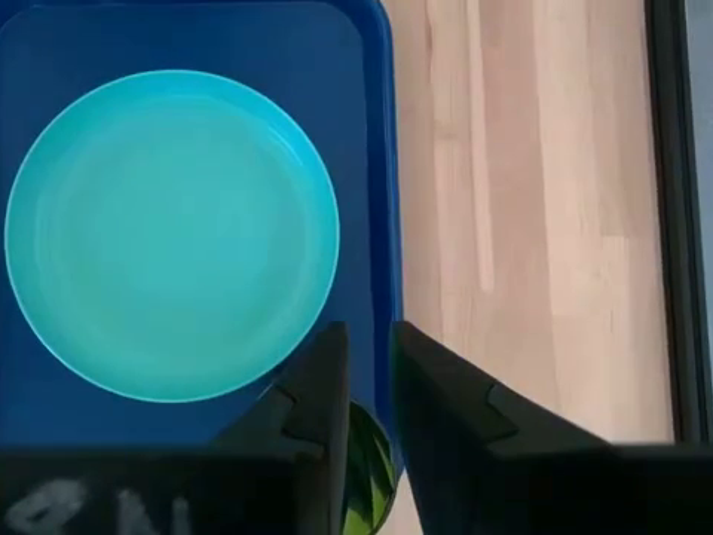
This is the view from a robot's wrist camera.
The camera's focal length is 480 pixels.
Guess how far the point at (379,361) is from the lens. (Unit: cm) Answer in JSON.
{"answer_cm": 39.9}
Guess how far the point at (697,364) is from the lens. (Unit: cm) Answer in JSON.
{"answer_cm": 42.4}
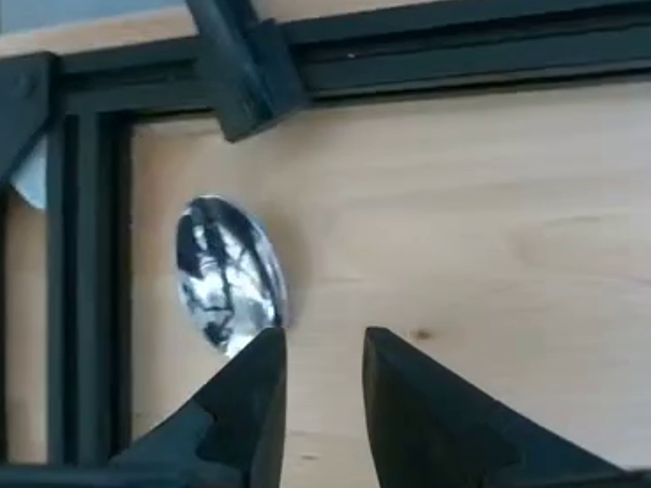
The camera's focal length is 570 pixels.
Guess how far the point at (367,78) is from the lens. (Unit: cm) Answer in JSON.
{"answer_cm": 15.9}
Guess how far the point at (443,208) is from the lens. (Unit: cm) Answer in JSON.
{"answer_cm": 16.4}
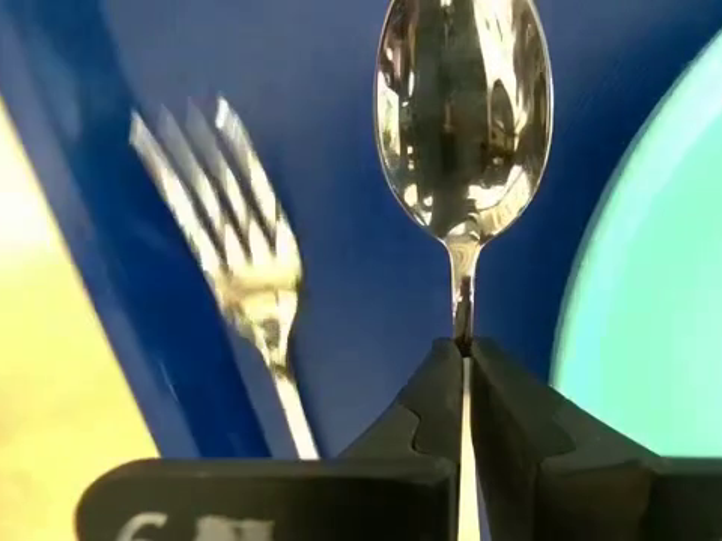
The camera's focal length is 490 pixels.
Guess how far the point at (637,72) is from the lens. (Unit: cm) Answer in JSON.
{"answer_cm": 13.0}
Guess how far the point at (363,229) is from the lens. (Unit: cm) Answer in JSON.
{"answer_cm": 14.0}
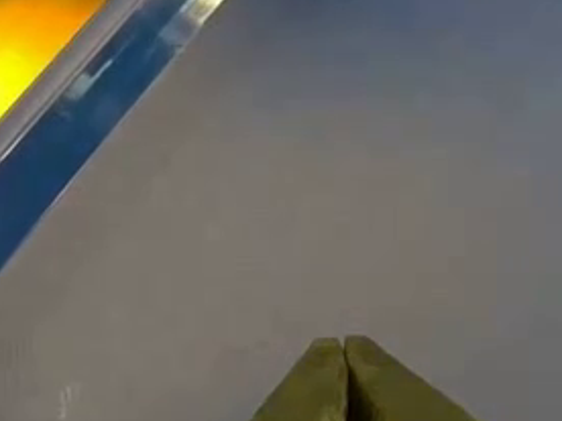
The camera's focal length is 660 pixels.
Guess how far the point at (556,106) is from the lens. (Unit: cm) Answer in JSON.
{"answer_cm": 22.7}
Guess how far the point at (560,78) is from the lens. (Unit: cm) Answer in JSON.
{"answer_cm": 23.2}
